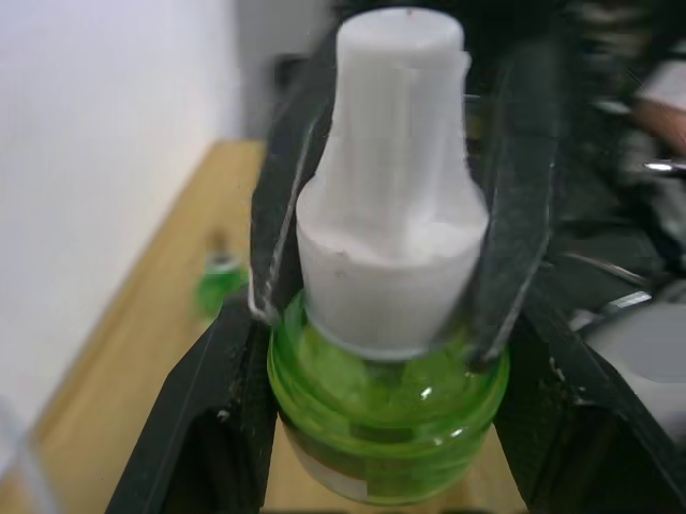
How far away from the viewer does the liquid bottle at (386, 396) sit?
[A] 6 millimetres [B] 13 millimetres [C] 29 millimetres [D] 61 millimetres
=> D
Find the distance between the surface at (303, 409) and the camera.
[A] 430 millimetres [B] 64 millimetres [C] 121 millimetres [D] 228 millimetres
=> B
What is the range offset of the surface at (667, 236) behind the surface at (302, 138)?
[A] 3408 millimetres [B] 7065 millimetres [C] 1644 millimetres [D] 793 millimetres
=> D
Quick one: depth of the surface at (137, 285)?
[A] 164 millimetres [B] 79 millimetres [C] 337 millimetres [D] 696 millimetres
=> C
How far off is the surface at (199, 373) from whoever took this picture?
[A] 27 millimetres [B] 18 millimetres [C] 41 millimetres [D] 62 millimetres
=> D
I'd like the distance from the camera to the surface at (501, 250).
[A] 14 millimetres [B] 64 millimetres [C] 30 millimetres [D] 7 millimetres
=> B
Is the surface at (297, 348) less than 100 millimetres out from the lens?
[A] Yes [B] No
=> A
